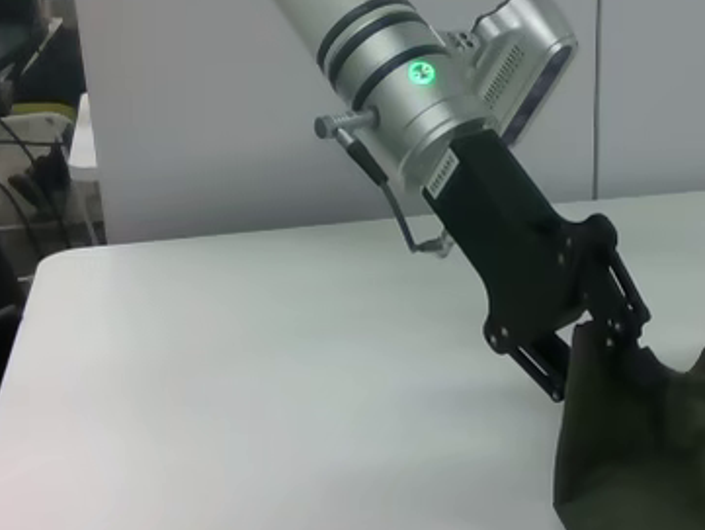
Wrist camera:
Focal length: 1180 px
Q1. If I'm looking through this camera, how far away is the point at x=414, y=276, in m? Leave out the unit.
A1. 0.829

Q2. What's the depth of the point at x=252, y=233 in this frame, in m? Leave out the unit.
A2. 0.934

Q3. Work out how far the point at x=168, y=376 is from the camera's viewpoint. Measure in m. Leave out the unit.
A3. 0.703

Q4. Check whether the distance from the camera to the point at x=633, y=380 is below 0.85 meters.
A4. Yes

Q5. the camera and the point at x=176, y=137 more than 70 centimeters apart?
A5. Yes

